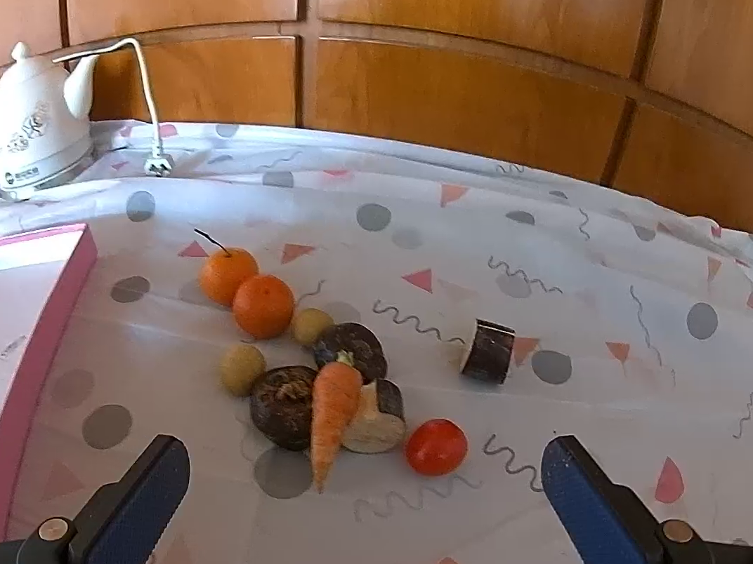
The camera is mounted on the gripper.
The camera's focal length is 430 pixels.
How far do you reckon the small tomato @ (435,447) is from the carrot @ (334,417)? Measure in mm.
Around 52 millimetres.
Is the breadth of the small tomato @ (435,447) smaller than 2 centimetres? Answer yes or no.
no
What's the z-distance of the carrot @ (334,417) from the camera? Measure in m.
About 0.195 metres.
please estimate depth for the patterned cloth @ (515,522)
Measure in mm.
Its depth is about 187 millimetres.
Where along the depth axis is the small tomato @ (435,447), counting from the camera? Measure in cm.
20.0 centimetres from the camera.
